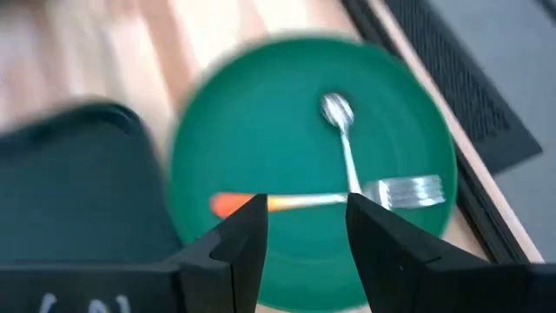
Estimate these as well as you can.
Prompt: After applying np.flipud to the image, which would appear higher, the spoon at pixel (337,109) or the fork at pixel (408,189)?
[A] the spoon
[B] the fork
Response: B

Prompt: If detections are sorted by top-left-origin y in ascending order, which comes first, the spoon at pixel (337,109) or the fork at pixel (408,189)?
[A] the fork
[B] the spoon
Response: B

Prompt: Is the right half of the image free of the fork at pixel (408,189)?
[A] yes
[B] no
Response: B

